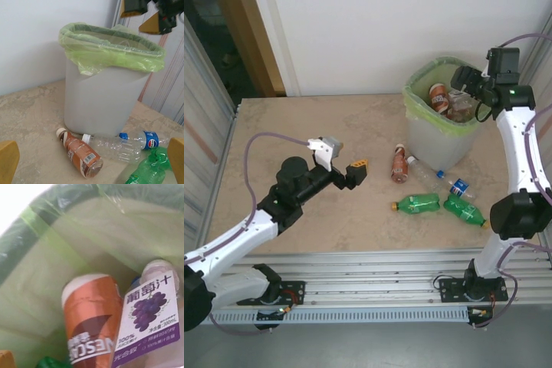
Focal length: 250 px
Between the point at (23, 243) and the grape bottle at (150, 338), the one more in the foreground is the grape bottle at (150, 338).
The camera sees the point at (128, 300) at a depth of 8.1 inches.
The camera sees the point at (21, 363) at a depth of 10.4 inches.
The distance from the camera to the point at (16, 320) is 9.7 inches.
